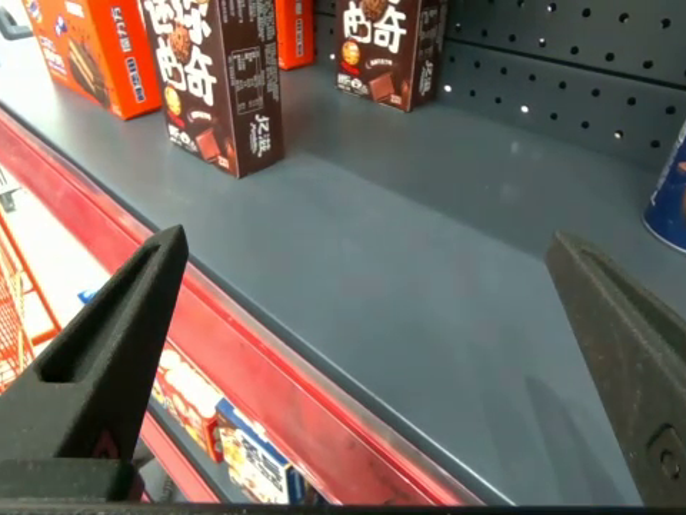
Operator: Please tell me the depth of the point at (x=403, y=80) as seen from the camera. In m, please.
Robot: 0.426
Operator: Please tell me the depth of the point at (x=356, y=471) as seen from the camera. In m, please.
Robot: 0.207
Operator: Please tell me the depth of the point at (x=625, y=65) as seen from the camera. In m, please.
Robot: 0.353
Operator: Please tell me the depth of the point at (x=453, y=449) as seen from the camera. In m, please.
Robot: 0.186
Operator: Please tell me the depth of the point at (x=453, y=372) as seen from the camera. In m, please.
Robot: 0.213
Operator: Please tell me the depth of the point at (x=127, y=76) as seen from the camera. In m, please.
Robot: 0.401
